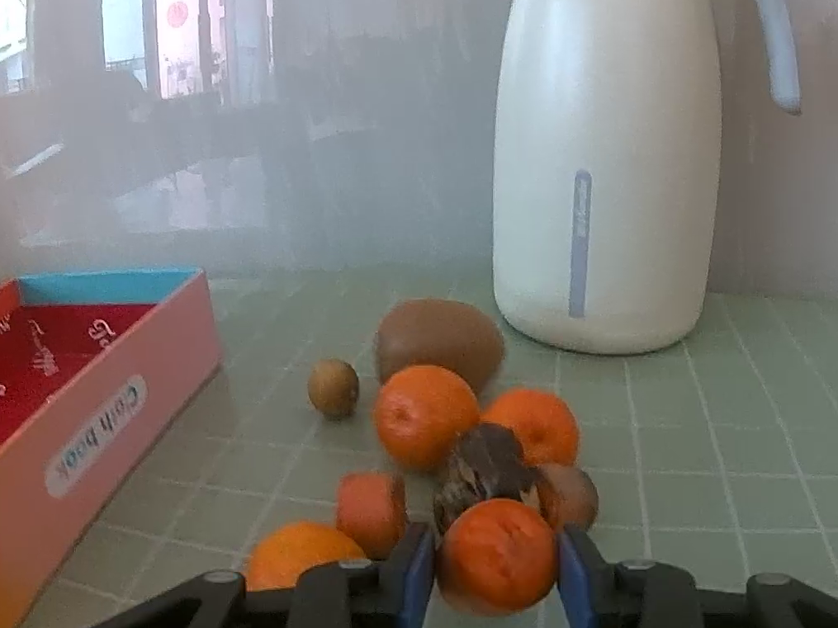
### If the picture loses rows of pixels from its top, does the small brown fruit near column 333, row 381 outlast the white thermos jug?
Yes.

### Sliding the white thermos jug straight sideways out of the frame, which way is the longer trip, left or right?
Left.

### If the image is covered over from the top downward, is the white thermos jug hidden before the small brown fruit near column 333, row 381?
Yes.

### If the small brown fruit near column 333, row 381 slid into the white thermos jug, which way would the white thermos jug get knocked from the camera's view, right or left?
Right.

